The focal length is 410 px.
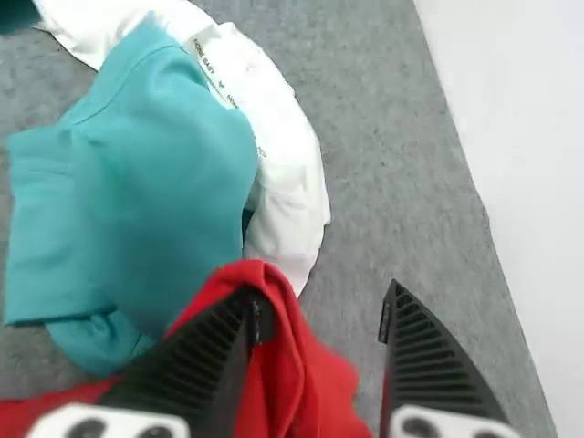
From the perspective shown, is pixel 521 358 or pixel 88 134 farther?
pixel 521 358

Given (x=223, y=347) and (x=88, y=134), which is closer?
(x=223, y=347)

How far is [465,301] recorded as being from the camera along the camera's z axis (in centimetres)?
40.1

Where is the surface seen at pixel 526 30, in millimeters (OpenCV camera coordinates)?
(227, -191, 415)

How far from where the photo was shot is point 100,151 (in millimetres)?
247

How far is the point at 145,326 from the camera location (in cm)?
23.1

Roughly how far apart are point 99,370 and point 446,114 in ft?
1.424

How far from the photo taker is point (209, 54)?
0.974ft

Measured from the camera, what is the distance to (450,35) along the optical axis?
493mm

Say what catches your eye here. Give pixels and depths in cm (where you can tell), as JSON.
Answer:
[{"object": "white shirt", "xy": [283, 183], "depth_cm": 27.8}, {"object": "red shirt", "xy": [300, 383]}]

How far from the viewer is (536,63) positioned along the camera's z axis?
0.408 m

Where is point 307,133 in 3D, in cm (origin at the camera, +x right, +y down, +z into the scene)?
(0.5, -6.7, 32.2)

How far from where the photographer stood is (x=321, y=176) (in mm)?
339

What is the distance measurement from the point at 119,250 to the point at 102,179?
0.045 metres

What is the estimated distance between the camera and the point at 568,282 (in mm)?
395

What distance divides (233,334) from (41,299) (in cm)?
18.2

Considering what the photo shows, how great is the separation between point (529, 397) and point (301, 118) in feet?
1.130

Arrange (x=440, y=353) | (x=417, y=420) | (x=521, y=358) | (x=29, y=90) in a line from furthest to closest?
(x=521, y=358), (x=29, y=90), (x=440, y=353), (x=417, y=420)
